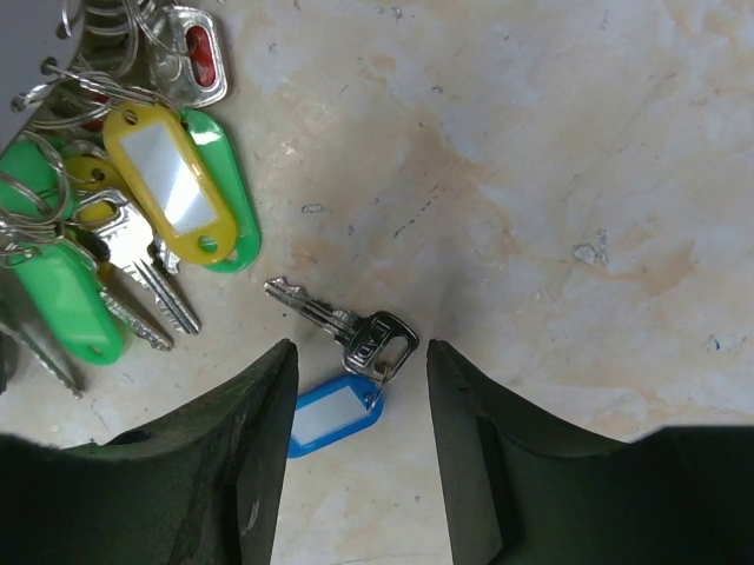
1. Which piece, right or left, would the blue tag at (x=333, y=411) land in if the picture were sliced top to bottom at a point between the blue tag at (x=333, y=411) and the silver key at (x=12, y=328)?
right
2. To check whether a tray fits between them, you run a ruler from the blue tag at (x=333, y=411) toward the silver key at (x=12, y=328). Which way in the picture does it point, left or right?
left
